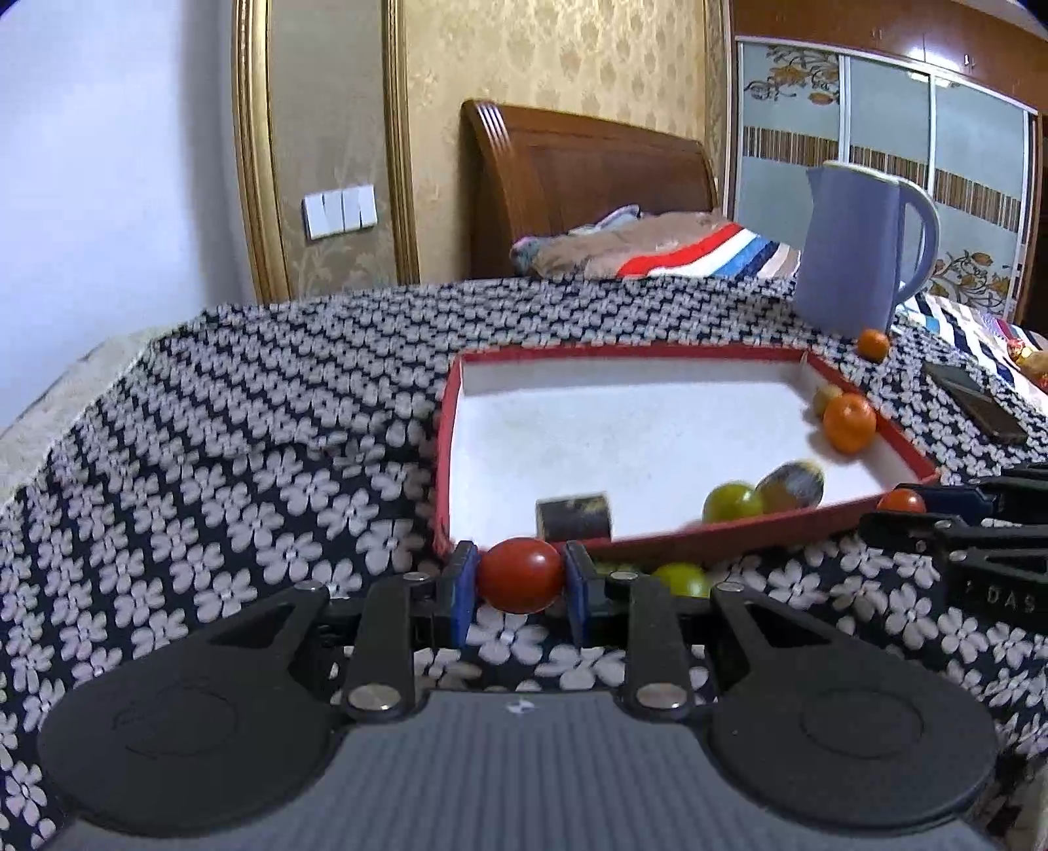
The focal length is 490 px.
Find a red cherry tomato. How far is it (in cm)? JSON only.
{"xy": [522, 571], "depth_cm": 13.0}
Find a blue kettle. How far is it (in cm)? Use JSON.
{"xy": [849, 290], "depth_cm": 51.5}
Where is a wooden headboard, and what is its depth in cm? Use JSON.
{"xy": [551, 173], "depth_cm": 131.2}
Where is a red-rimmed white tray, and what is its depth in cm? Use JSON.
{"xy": [649, 427], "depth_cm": 34.5}
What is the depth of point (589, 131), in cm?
144.0
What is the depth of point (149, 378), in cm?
44.7
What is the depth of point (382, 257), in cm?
104.6
